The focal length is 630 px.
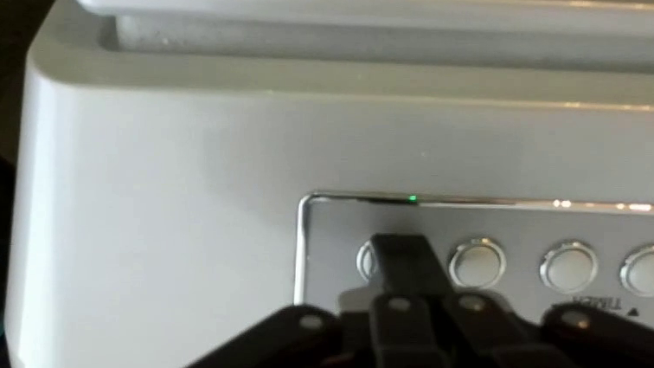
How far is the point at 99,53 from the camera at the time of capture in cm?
16.5

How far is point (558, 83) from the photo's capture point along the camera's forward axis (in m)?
0.170

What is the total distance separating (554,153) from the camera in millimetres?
169

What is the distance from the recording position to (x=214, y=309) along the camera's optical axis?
0.180 m

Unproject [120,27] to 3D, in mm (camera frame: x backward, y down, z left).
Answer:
(-170, -42, 56)

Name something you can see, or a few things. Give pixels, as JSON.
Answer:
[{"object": "end button", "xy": [366, 261]}]

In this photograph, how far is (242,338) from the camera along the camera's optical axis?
114 millimetres

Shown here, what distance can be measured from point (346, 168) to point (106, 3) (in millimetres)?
74

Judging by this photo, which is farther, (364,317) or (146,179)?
(146,179)

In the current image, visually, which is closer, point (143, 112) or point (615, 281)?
point (143, 112)

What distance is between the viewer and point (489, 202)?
17.3 centimetres

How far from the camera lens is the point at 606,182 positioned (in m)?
0.173

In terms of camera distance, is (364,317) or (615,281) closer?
(364,317)

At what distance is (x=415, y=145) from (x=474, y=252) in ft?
0.117

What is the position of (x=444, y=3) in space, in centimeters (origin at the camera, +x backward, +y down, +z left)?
(-16.2, -4.5, -2.9)

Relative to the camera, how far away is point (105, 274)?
17.4 cm

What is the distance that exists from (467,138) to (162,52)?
0.084m

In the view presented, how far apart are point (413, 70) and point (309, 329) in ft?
0.269
